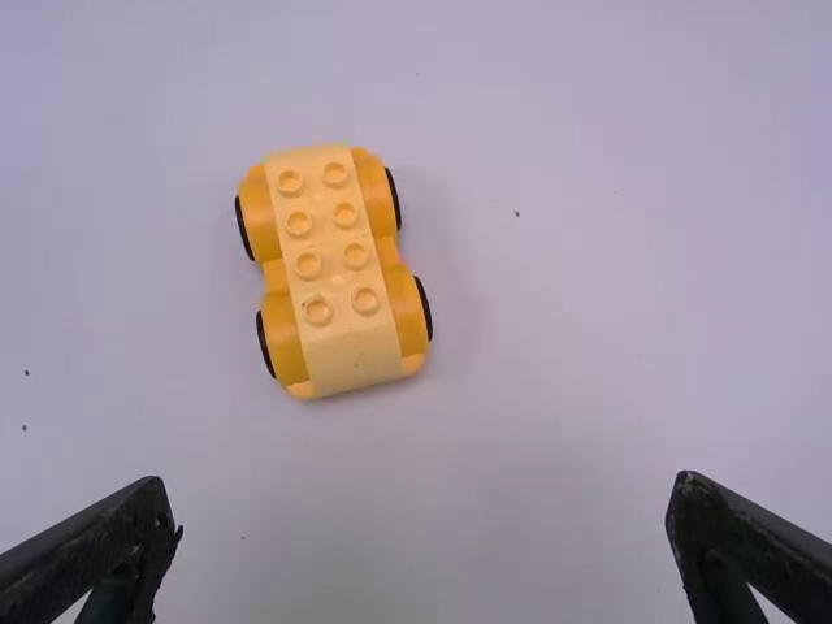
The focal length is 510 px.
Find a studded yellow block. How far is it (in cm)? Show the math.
Pixel: (345, 325)
Opposite edges: (305, 149), (358, 388)
Apparent size = √((358 - 305)² + (388 - 149)²) = 245 px
Real size ≈ 8.7 cm
Depth = focal length × real size / apparent size = 510 × 8.7 / 245 = 18.1 cm
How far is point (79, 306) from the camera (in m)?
0.20
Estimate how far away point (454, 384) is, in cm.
20.2
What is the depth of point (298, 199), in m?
0.18
